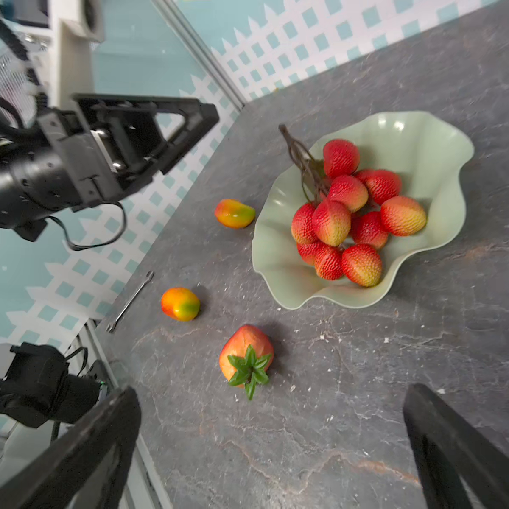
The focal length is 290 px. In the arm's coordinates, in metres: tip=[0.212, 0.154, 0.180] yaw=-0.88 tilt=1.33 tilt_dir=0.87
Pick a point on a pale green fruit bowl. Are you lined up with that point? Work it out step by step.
Pale green fruit bowl: at (410, 144)
Spot straight below the gripper: (419, 480)
Offset right in the picture ~ 0.099 m (measured in the arm's xy plane; from this camera angle, the point appears left of the landing spot)
Offset up in the picture ~ 0.244 m
Picture right, in the arm's axes = (cos(yaw), sin(yaw)) = (cos(-0.88), sin(-0.88)) = (0.637, -0.771)
Picture up, in the arm's axes = (-sin(yaw), cos(yaw)) = (0.771, 0.637)
Move = offset right * picture right + offset up * picture up = 0.099 * (0.637, -0.771) + 0.244 * (0.771, 0.637) = (0.251, 0.079) m
Goal = tip + move = (0.212, 0.154) + (0.251, 0.079) = (0.463, 0.233) m
Distance to move = sqrt(0.251**2 + 0.079**2) = 0.263 m
Lined up (within 0.02 m)? 0.263 >= 0.02, so no
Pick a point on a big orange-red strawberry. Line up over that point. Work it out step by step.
Big orange-red strawberry: at (342, 156)
Spot straight below the gripper: (419, 480)
Offset right in the picture ~ 0.037 m (measured in the arm's xy plane; from this camera angle, the point appears left of the landing spot)
Offset up in the picture ~ 0.236 m
Picture right, in the arm's axes = (cos(yaw), sin(yaw)) = (cos(-0.88), sin(-0.88)) = (0.637, -0.771)
Picture up, in the arm's axes = (-sin(yaw), cos(yaw)) = (0.771, 0.637)
Move = offset right * picture right + offset up * picture up = 0.037 * (0.637, -0.771) + 0.236 * (0.771, 0.637) = (0.206, 0.122) m
Goal = tip + move = (0.212, 0.154) + (0.206, 0.122) = (0.418, 0.276) m
Distance to move = sqrt(0.206**2 + 0.122**2) = 0.239 m
Lined up before moving (within 0.02 m)? 0.239 >= 0.02, so no
